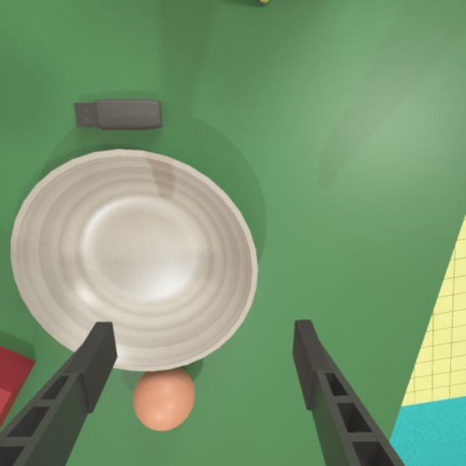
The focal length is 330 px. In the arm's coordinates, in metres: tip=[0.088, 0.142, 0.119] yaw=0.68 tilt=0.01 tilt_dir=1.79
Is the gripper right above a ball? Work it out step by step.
Ball: at (164, 398)
Where the gripper would land: (212, 262)
Gap right in the image ≈ -0.029 m
Gap up in the image ≈ -0.078 m
Image right, in the arm's axes = (cos(yaw), sin(yaw)) = (cos(0.68), sin(0.68)) = (0.778, 0.629)
Image up, in the arm's axes = (-sin(yaw), cos(yaw)) = (-0.629, 0.778)
Move = gap right × image right + gap up × image up = -0.029 × (0.778, 0.629) + (-0.078) × (-0.629, 0.778) = (0.026, -0.079) m
Target = tip + move = (0.088, 0.142) + (0.026, -0.079) = (0.114, 0.063) m
Length of the move = √(0.026² + (-0.079)²) = 0.083 m
Lined up (within 0.02 m)? 0.083 ≥ 0.02, so no
